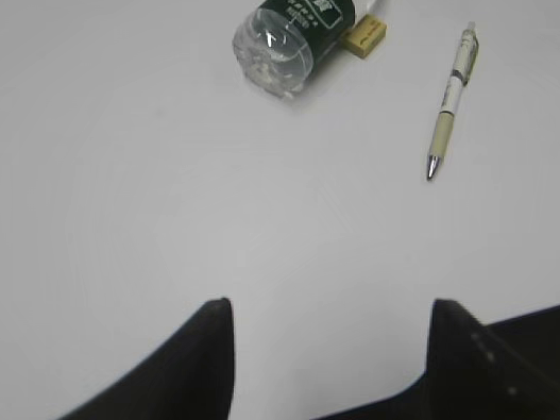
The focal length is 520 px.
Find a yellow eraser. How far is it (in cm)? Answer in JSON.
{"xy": [361, 39], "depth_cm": 40.8}
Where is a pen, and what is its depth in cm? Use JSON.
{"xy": [468, 51], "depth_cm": 40.5}
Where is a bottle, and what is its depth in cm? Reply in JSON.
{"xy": [283, 39], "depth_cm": 36.0}
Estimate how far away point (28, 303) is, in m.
0.33
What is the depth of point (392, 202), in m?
0.36
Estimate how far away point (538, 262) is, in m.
0.34
